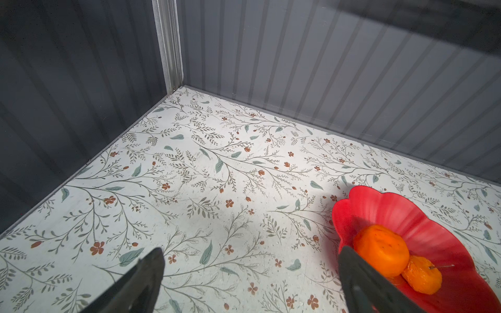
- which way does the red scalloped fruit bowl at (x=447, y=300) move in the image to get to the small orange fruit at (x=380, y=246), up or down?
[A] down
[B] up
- B
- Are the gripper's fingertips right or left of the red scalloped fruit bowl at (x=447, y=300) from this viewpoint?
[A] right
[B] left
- B
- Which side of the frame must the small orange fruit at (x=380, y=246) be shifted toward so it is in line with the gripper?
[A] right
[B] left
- B
